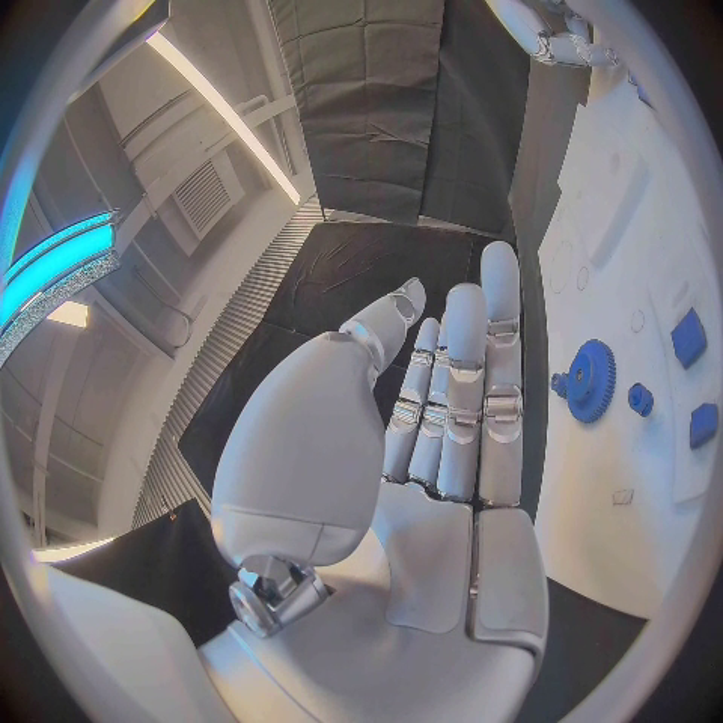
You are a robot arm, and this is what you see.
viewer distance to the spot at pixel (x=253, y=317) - 123 cm
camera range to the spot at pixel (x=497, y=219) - 88 cm
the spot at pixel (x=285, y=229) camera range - 173 cm
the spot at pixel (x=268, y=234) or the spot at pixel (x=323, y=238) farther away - the spot at pixel (x=268, y=234)
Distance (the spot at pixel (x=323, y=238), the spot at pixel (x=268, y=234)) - 78 cm
